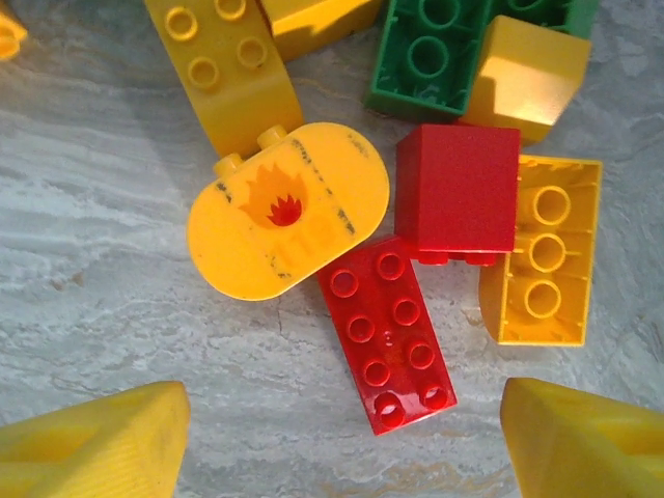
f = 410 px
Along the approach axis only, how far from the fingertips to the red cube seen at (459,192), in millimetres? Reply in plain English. The approach depth from the fingertips to the red cube seen at (459,192) is about 51 mm.
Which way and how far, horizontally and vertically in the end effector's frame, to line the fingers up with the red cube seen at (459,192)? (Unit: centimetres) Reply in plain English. The alignment correction needed for the red cube seen at (459,192) in the gripper's frame is 3.5 cm right and 3.4 cm up.
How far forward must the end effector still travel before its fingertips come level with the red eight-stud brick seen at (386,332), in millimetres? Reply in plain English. The remaining forward travel before the fingers are even with the red eight-stud brick seen at (386,332) is 44 mm.
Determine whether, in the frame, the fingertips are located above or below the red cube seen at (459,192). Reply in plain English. In the frame, the fingertips are below the red cube seen at (459,192).
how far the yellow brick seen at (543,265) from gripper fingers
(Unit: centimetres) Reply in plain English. Right now, the yellow brick seen at (543,265) is 9.0 cm from the gripper tips.
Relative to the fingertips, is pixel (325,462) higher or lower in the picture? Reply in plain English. In the picture, pixel (325,462) appears lower than the fingertips.
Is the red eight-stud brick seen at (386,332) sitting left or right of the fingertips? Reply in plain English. The lateral correction needed for the red eight-stud brick seen at (386,332) is to the right.
